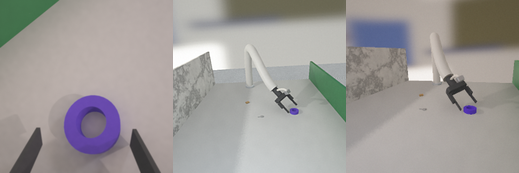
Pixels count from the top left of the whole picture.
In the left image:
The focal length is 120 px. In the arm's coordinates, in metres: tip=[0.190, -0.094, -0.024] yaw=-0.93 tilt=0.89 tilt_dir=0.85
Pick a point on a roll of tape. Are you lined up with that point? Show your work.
Roll of tape: at (77, 119)
Going straight down, the gripper lands at: (90, 138)
Offset right in the image ≈ -0.011 m
Offset up in the image ≈ 0.017 m
Image right, in the arm's axes = (cos(yaw), sin(yaw)) = (cos(-0.93), sin(-0.93)) = (0.598, -0.802)
Image up, in the arm's axes = (-sin(yaw), cos(yaw)) = (0.802, 0.598)
Move = offset right · image right + offset up · image up = -0.011 · (0.598, -0.802) + 0.017 · (0.802, 0.598) = (0.007, 0.019) m
New position = tip + move = (0.190, -0.094) + (0.007, 0.019) = (0.197, -0.075) m
Length of the move = √(0.007² + 0.019²) = 0.02025 m
Lined up (within 0.02 m)? 0.02025 ≥ 0.02, so no
